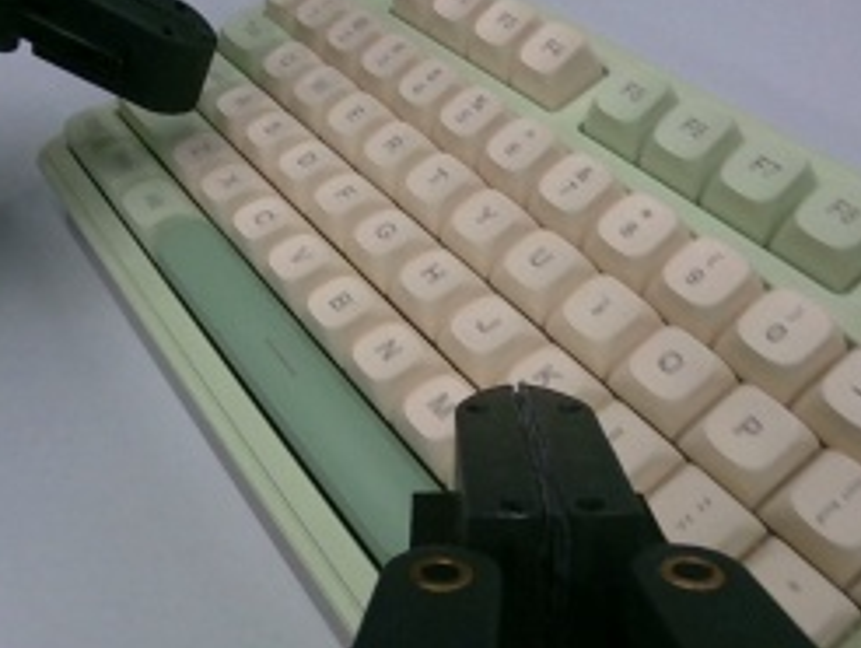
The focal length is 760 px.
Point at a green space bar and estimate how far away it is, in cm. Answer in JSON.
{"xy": [365, 471], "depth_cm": 14.8}
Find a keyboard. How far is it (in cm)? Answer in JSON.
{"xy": [453, 208], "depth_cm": 18.1}
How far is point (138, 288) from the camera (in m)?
0.20
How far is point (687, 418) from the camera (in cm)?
14.0
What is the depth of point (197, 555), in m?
0.17
